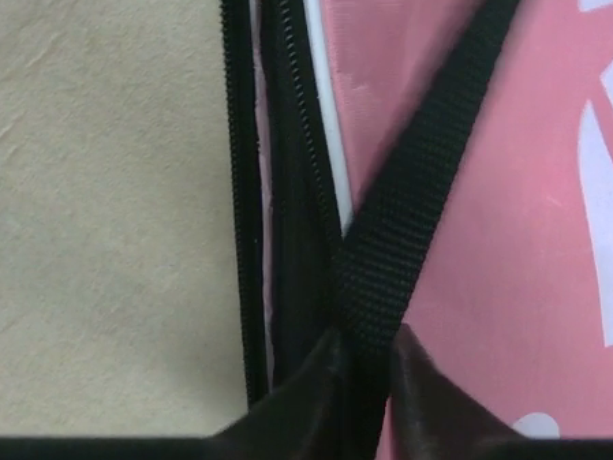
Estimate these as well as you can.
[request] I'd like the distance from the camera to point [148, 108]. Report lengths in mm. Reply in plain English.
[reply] The camera sees point [148, 108] at a depth of 148 millimeters.
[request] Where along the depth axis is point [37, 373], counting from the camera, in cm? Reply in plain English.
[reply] Measured from the camera, point [37, 373] is 16.0 centimeters away.
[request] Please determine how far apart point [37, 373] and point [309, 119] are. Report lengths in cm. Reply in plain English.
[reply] The straight-line distance between point [37, 373] and point [309, 119] is 9.6 centimeters.
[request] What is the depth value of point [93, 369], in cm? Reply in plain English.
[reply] The depth of point [93, 369] is 16.1 centimeters.
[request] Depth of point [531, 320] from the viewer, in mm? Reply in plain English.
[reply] From the viewpoint of this photo, point [531, 320] is 158 millimeters away.
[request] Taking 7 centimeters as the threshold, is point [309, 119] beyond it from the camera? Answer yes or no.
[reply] yes
